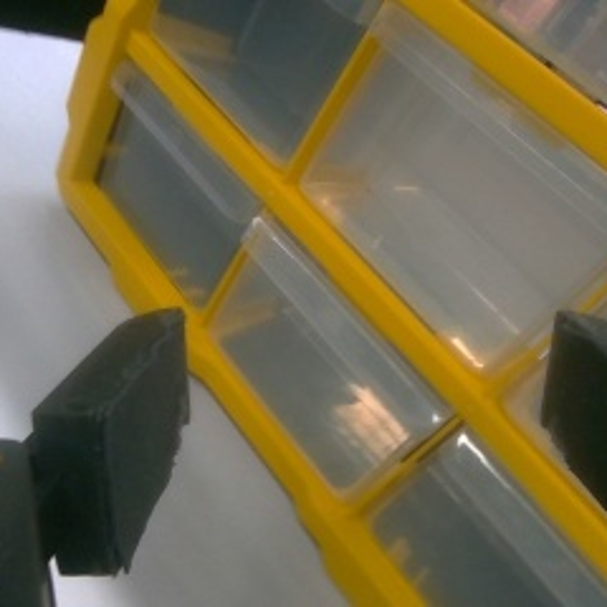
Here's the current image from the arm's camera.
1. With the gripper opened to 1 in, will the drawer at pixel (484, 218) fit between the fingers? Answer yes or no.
No.
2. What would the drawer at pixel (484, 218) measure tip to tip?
Maybe 4.5 in.
